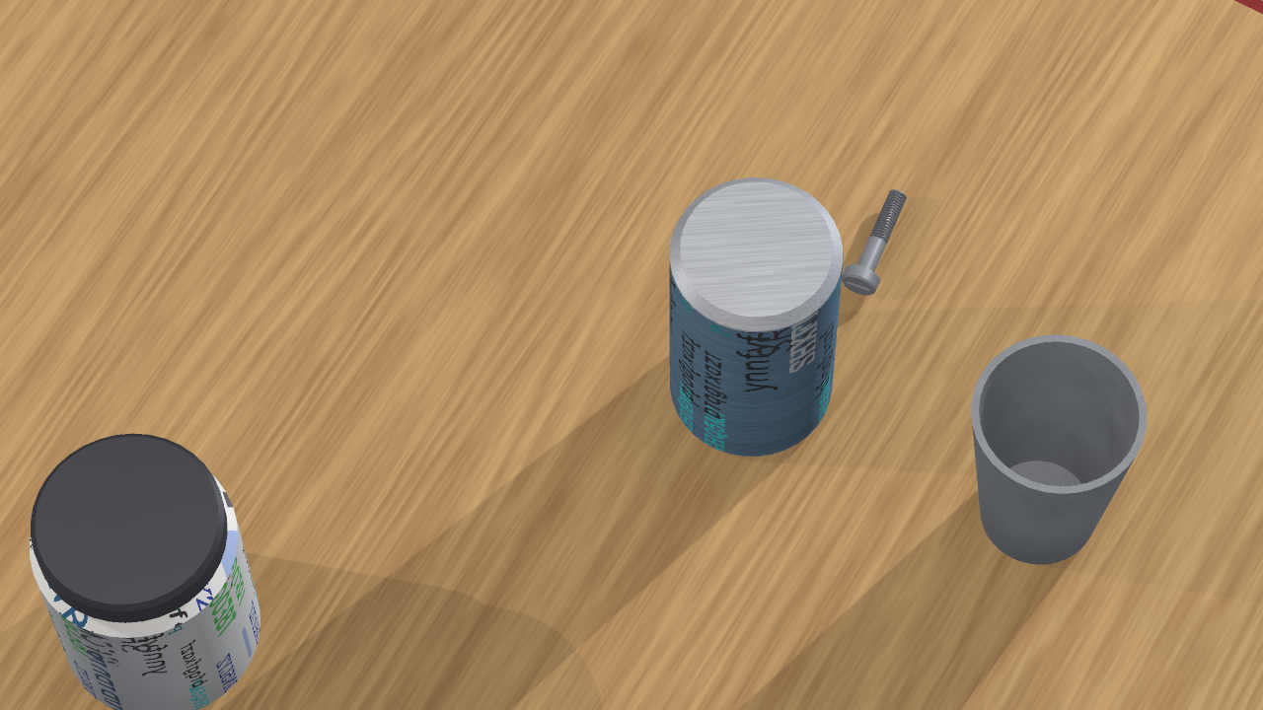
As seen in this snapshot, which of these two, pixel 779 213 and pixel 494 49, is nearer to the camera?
pixel 779 213

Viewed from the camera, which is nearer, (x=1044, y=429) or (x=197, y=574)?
(x=197, y=574)

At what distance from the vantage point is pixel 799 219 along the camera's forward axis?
1429mm

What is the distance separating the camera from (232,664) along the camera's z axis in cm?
145.6

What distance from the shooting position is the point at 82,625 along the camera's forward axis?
139.2 cm

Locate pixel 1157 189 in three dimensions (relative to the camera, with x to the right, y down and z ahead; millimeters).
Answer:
(220, -69, 1571)

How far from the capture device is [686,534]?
59.24 inches

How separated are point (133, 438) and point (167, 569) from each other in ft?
0.18

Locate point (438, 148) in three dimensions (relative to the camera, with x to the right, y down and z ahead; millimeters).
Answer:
(-81, -87, 1584)

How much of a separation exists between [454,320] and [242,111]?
13.6 cm

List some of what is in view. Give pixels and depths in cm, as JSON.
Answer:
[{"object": "cup", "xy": [1055, 440], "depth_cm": 149.8}, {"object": "jar", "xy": [144, 574], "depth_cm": 137.9}]

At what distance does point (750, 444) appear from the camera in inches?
59.21

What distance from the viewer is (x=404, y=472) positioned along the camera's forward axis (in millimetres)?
1518

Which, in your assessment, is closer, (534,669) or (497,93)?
(534,669)

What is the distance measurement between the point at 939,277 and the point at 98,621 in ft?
1.27

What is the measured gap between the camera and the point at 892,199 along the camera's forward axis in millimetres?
1559

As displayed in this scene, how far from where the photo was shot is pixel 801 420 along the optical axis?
4.918ft

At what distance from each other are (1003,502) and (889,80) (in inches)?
9.18
